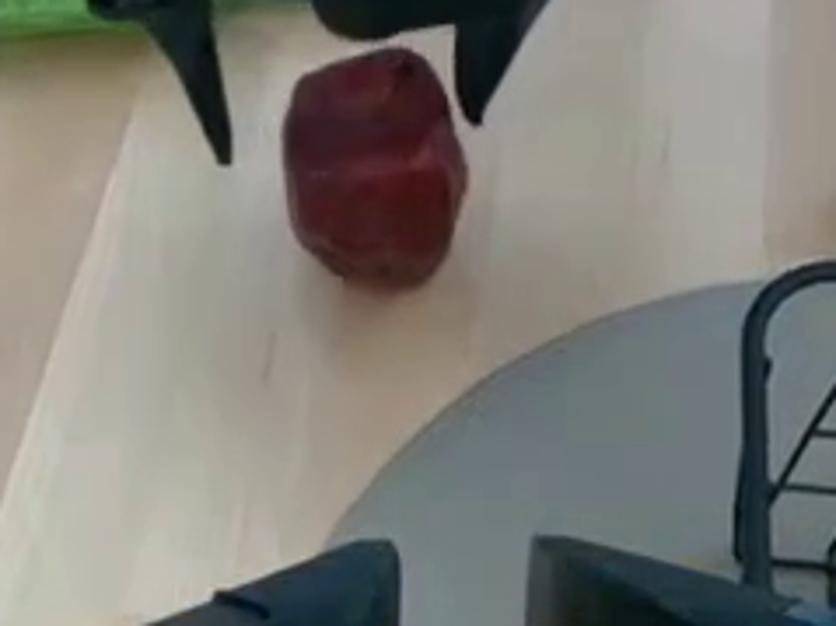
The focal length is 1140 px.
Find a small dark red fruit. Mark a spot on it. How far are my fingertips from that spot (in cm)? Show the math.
Where the fingertips would meet: at (457, 612), depth ~ 11.0 cm
Small dark red fruit: at (369, 141), depth ~ 33.4 cm
Ahead = object depth - fingertip depth = 33.4 - 11.0 = 22.4 cm
Right of the fingertips ~ -0.5 cm
Down from the fingertips ~ -9.9 cm
Straight-line distance = sqrt(ahead**2 + right**2 + down**2) = sqrt(22.4**2 + (-0.5)**2 + (-9.9)**2) = 24.5 cm
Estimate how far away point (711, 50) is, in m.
0.432
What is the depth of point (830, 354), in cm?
37.3
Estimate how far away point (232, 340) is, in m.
0.383
